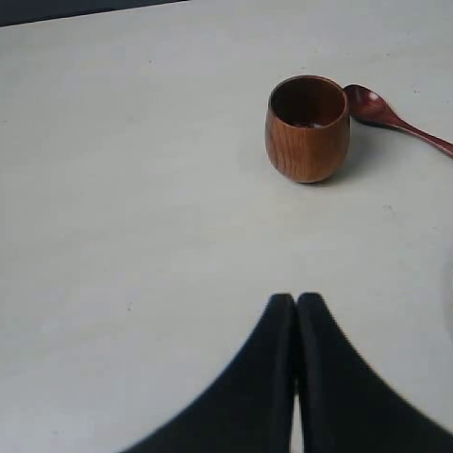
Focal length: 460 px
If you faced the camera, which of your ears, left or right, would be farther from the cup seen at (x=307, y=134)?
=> right
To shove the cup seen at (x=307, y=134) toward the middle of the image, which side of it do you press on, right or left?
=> right
